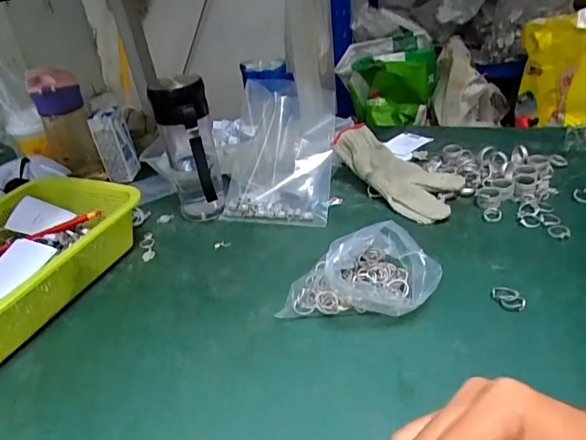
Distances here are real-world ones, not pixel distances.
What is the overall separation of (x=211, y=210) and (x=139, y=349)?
24.2cm

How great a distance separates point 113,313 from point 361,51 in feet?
4.422

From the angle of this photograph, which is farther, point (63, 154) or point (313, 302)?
point (63, 154)

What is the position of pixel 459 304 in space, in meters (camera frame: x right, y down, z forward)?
(0.155, 0.079, 0.436)

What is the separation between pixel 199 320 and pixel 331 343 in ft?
0.447

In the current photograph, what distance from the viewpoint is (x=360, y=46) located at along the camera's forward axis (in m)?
1.566

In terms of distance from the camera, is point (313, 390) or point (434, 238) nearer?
point (313, 390)

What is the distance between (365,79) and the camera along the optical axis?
1.608 m

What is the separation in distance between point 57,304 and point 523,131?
0.681m

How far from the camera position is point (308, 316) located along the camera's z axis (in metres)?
0.455

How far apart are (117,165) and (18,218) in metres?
0.187

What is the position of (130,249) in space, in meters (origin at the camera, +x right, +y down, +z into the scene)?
(-0.205, 0.037, 0.588)

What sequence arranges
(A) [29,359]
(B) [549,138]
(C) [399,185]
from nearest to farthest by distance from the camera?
1. (A) [29,359]
2. (C) [399,185]
3. (B) [549,138]

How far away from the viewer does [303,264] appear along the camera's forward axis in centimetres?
53.1

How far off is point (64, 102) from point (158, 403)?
46.6 centimetres

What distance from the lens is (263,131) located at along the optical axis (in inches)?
25.51

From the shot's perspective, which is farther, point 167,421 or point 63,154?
point 63,154

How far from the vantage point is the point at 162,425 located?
37.8cm

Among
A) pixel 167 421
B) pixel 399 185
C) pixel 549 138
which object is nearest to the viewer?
pixel 167 421

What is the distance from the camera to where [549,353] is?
37.8 cm

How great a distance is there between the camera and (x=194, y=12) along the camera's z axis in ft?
7.417

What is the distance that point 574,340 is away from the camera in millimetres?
388

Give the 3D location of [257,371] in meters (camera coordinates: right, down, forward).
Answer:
(-0.031, 0.134, 0.413)
